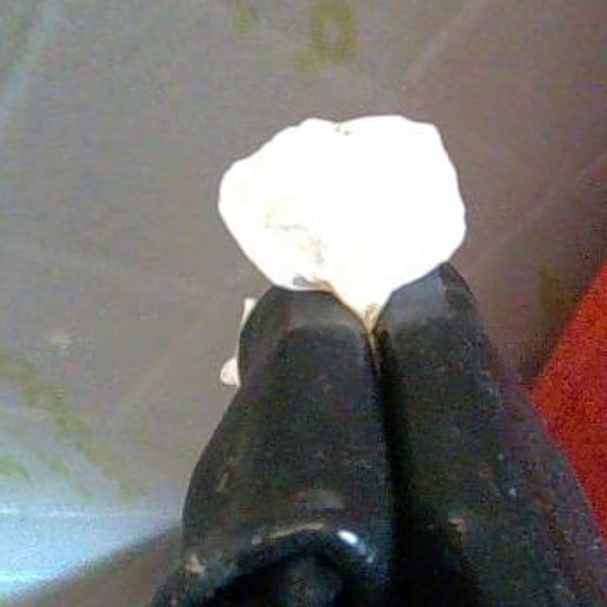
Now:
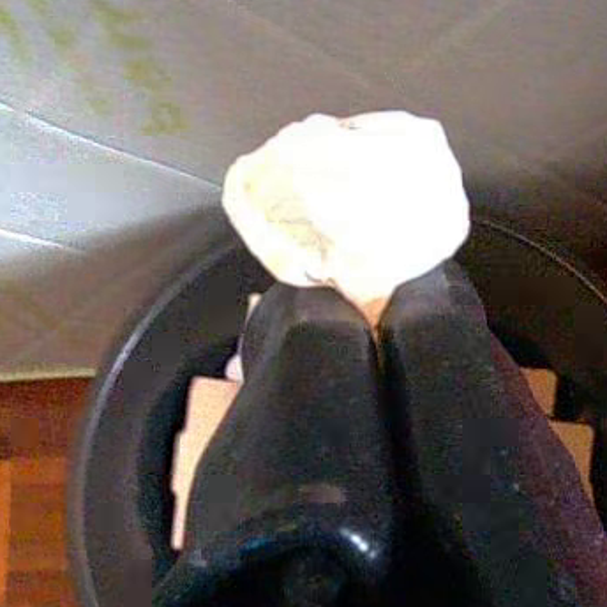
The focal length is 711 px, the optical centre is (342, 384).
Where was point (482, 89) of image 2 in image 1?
hidden
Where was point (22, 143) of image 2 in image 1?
[37, 528]
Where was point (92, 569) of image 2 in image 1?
out of view
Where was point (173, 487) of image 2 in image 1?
out of view
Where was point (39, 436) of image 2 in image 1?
out of view
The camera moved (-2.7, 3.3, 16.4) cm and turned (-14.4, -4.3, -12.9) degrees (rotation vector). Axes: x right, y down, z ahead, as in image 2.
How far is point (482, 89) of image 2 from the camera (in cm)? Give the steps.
Match in image 1: hidden, so can't triangulate
Depth by eye ≈ 27.2 cm
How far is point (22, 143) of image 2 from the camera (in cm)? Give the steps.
Match in image 1: (37, 528)
Lens distortion: small
With the camera's turn undone = (37, 528) rotated by (14.4, 4.3, 12.9) degrees = (96, 284)
Parallax in y = 284 − 143 = 141 px
Pixels from centre = 284 − 384 = -100 px
Depth = (focal length × move down − pixels from centre × move ahead) / parallax = (711 × 3.3 − (-100) × 16.4) / 141 = (2346.3 − (-1640)) / 141 = 3986.3 / 141 = 28.3 cm
